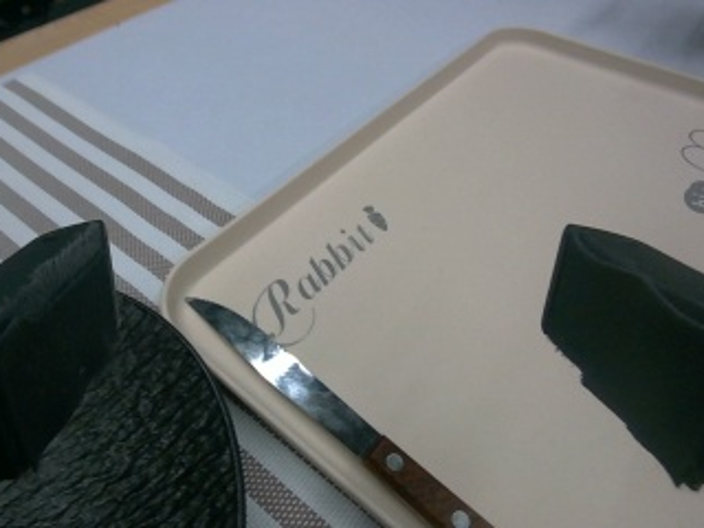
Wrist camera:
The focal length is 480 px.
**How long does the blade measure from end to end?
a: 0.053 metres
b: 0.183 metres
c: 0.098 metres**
c

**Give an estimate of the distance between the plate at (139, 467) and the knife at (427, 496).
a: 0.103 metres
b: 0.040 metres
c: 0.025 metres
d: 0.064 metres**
a

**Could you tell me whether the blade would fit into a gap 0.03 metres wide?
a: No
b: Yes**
b

